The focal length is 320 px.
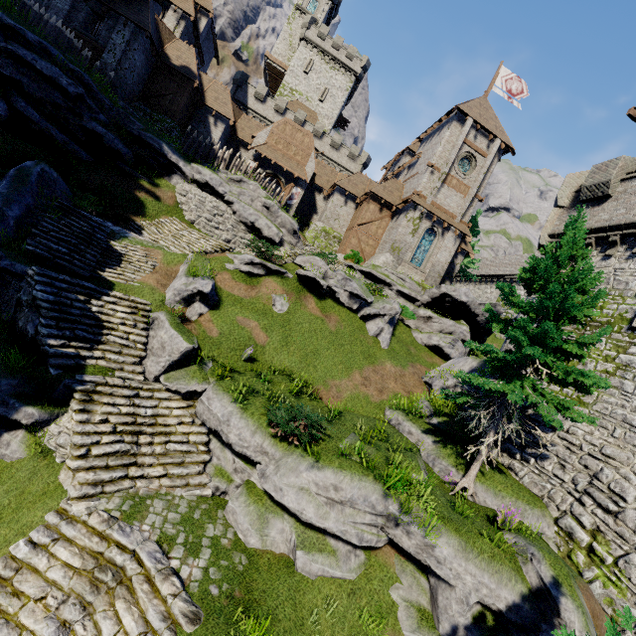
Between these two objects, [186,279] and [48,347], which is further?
[186,279]

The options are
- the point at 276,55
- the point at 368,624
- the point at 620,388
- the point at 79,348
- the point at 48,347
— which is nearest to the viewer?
the point at 368,624

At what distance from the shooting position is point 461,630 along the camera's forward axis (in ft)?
23.4

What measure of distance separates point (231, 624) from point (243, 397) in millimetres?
5847

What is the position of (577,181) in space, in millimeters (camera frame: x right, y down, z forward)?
(13420, -7056, 16422)

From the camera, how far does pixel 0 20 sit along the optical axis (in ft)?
47.0

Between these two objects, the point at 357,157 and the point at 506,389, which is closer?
the point at 506,389

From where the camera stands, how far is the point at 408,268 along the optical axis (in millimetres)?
29312

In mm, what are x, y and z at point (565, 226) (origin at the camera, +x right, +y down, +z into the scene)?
(9046, -3354, 11602)

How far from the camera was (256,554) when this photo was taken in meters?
8.39

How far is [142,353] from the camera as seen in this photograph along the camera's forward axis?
39.1 ft

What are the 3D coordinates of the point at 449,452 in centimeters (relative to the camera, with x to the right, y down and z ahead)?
(522, 534, 1260)

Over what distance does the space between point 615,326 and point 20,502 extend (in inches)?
777

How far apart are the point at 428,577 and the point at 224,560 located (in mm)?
5161

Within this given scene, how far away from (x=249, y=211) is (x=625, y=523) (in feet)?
79.0

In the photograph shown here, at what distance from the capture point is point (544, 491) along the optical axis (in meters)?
11.3

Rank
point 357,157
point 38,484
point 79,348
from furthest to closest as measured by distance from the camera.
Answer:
point 357,157 → point 79,348 → point 38,484

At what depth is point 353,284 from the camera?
20016 millimetres

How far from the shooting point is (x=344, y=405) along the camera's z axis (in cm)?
1516

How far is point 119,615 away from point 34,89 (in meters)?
21.6

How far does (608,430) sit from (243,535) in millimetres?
12544

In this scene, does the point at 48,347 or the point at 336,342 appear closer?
the point at 48,347

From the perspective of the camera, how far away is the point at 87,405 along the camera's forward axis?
9266 mm
